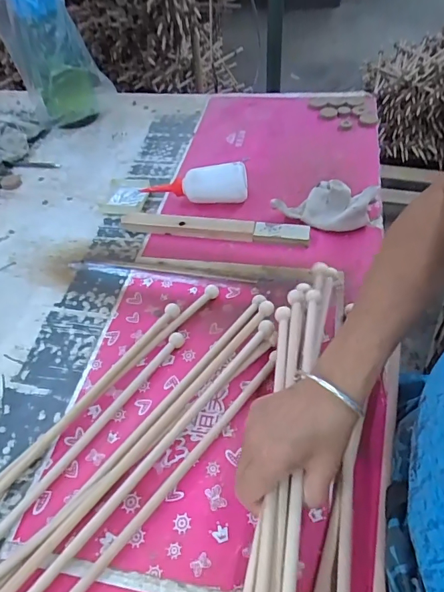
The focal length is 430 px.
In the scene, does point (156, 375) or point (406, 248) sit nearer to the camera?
point (406, 248)

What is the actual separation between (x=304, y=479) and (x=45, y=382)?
0.32m

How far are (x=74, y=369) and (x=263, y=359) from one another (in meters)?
0.23

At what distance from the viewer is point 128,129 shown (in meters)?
0.88

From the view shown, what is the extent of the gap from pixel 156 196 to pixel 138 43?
3.059ft

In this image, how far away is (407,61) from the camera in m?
1.75

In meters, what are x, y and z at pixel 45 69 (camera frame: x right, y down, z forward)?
(-0.334, -0.429, 0.805)

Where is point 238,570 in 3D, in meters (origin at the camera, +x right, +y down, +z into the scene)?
(0.014, 0.238, 0.370)

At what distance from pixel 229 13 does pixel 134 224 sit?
6.751 ft

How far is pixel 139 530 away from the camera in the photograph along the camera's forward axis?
39.7 cm

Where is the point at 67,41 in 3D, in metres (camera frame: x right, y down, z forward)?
(-0.287, -0.475, 0.795)

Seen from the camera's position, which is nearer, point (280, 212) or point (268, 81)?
point (280, 212)

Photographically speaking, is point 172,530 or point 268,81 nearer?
point 172,530

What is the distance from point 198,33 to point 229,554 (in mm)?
1524

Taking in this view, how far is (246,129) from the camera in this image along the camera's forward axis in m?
0.84

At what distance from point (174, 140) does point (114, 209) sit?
0.761 feet

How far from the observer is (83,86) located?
34.34 inches

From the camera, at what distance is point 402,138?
1.56m

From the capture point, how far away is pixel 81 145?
2.823 ft

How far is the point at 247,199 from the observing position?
0.69 metres

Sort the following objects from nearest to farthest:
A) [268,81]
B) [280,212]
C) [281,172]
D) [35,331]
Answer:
[35,331]
[280,212]
[281,172]
[268,81]

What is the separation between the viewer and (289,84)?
7.608 ft

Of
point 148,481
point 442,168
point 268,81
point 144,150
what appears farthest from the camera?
point 442,168
